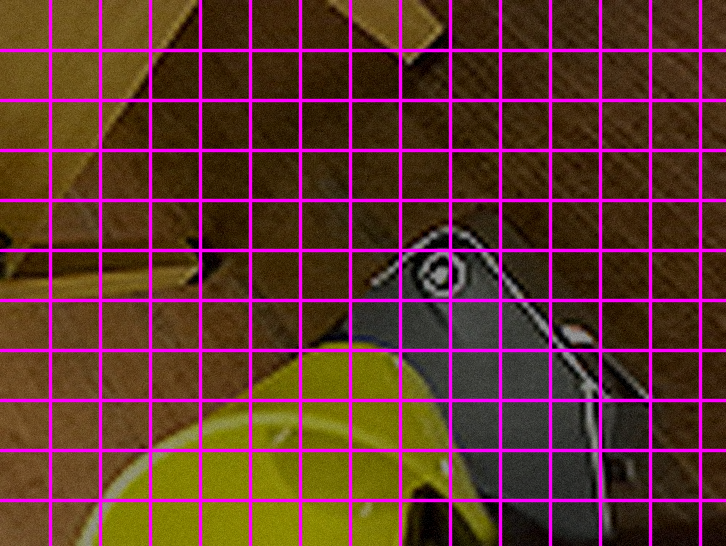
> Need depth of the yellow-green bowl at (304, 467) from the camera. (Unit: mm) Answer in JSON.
{"value_mm": 161}
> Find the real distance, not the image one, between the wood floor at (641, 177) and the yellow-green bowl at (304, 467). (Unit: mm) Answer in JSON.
{"value_mm": 778}
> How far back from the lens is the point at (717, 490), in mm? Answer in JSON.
{"value_mm": 765}
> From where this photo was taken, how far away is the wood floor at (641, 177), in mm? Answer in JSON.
{"value_mm": 775}
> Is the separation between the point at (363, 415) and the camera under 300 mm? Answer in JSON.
{"value": true}
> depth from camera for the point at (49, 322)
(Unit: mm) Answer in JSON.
{"value_mm": 1587}
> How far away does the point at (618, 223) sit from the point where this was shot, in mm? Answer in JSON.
{"value_mm": 793}
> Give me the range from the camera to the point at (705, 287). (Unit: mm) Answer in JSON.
{"value_mm": 749}
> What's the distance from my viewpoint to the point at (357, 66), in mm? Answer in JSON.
{"value_mm": 986}
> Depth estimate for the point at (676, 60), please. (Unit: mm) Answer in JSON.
{"value_mm": 744}
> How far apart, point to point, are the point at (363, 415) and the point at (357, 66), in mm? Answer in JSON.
{"value_mm": 960}
